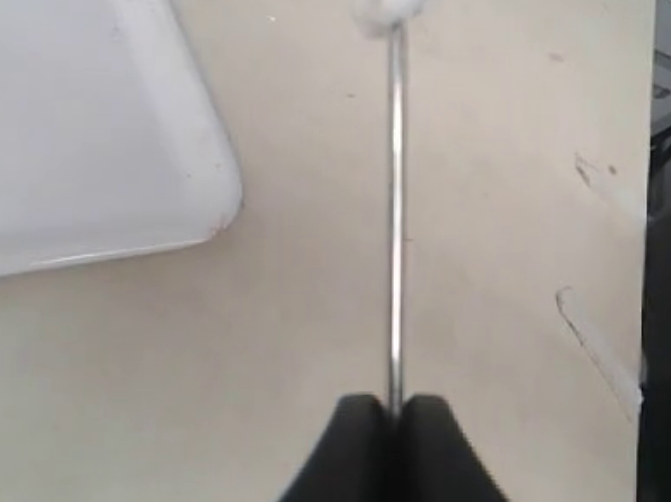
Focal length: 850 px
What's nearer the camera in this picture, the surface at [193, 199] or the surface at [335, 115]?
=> The surface at [193, 199].
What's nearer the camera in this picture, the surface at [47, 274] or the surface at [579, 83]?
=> The surface at [47, 274].
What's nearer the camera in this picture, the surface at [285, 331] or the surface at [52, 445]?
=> The surface at [52, 445].
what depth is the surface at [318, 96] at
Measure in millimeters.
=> 376 mm.
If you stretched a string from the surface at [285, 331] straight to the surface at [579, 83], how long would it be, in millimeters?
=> 299 mm.
